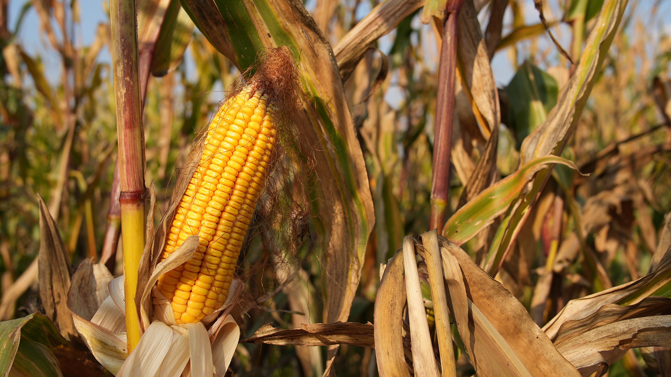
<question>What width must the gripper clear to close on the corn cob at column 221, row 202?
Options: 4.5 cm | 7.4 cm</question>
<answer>4.5 cm</answer>
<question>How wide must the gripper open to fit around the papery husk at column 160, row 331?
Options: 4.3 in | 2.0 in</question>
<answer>4.3 in</answer>
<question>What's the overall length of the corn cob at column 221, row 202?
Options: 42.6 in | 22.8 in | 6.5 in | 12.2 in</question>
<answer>6.5 in</answer>
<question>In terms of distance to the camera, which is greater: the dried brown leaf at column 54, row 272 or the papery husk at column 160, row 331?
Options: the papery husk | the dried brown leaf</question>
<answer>the dried brown leaf</answer>
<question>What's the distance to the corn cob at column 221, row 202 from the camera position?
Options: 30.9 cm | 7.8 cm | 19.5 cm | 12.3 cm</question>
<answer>30.9 cm</answer>
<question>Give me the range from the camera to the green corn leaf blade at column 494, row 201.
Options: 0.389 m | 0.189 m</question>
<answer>0.389 m</answer>
